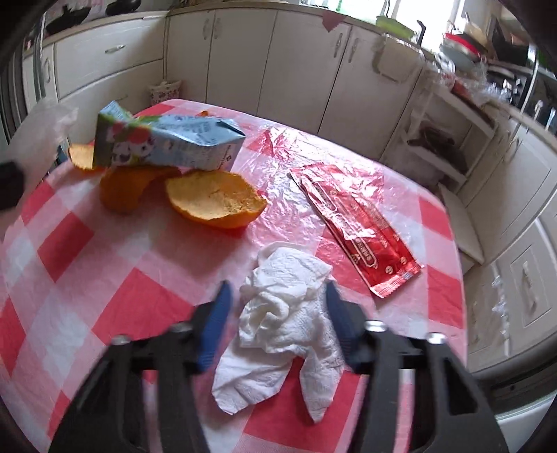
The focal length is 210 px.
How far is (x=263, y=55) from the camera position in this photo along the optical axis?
837 millimetres

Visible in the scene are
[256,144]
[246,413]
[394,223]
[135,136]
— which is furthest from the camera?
[256,144]

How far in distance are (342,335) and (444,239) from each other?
8.65 inches

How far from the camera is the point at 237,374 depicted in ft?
0.31

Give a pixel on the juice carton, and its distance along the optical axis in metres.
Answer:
(167, 143), 0.130 metres

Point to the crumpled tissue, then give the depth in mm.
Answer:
(279, 331), 109 mm

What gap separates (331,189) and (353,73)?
3.197ft

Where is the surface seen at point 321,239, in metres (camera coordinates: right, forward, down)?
(0.034, 0.170, 0.004)

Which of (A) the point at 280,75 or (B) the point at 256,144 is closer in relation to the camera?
(B) the point at 256,144

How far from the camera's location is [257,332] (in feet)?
0.35

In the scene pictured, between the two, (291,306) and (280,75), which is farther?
(280,75)

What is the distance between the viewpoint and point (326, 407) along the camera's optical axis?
0.302 ft

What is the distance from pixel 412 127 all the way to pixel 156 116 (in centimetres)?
102.4

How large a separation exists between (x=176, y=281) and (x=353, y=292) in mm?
123

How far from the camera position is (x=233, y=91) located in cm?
104.5

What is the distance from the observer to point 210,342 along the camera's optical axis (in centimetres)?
7.7

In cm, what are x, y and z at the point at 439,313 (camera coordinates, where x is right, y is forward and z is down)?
(14.6, 14.4, 7.3)

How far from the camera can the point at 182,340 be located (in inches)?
2.69

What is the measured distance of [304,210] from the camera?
0.19 m
